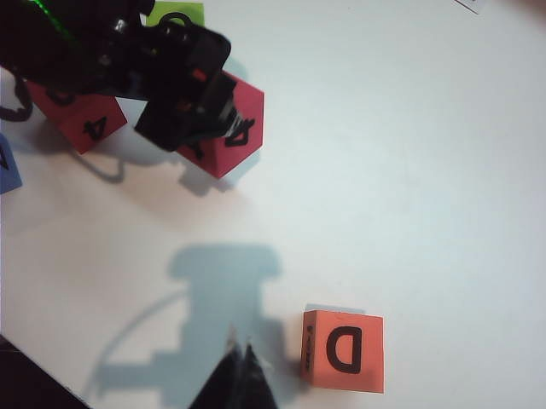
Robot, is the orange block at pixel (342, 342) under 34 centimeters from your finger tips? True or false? True.
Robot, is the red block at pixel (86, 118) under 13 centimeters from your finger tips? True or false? False.
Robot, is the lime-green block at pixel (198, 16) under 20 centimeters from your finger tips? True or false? False.
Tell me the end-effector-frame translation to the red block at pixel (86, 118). Left: 15.1 centimeters, down: 2.5 centimeters, forward: 24.0 centimeters.
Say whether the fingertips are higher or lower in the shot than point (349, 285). Lower.
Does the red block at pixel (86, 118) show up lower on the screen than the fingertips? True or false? False.
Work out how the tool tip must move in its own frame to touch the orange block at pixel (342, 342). Right: 5.2 centimeters, down: 14.8 centimeters, forward: 12.3 centimeters.
